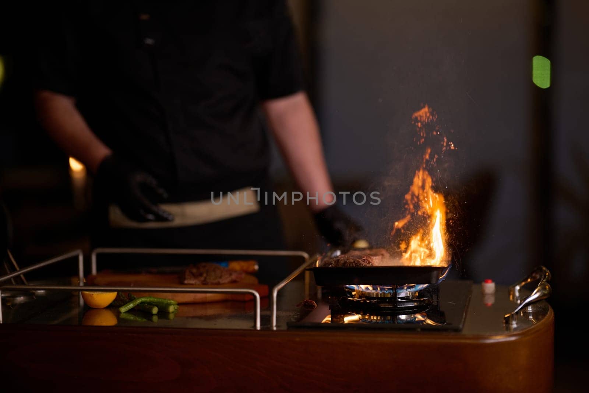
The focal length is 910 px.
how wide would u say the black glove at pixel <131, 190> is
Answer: Roughly 0.1 m
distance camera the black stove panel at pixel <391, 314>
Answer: Roughly 1.7 m
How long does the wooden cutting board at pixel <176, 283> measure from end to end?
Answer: Roughly 0.4 m
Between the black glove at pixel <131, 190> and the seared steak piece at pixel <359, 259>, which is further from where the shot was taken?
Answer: The black glove
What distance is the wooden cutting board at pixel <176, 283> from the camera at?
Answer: Roughly 1.9 m
